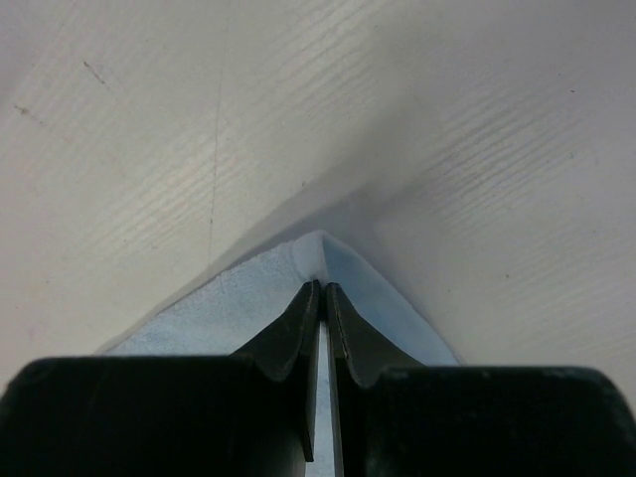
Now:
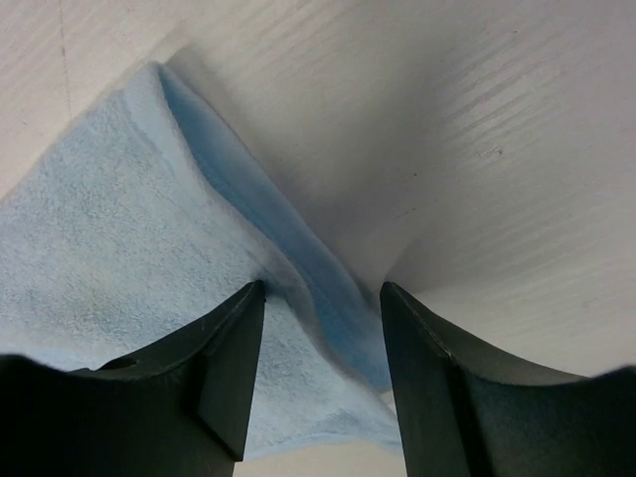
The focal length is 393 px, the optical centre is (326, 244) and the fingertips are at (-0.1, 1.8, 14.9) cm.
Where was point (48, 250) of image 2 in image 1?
[215, 333]
